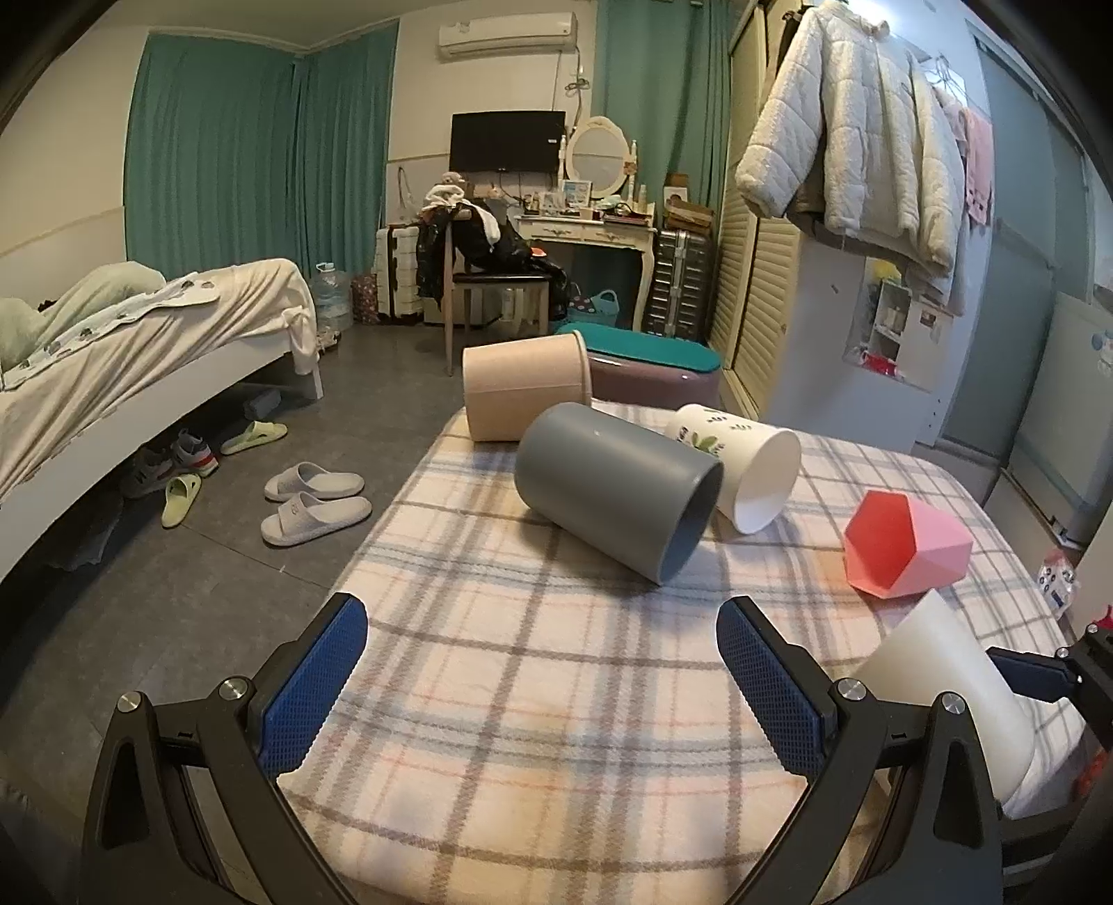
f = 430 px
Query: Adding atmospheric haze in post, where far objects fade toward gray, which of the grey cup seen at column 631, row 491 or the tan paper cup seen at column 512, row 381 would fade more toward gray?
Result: The tan paper cup
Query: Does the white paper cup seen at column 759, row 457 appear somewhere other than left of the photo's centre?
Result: Yes
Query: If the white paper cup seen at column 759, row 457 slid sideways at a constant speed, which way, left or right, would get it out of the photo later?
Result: Left
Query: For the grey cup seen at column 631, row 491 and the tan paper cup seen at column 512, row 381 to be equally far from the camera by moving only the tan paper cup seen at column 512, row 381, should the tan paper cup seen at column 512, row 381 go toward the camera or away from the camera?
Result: Toward the camera
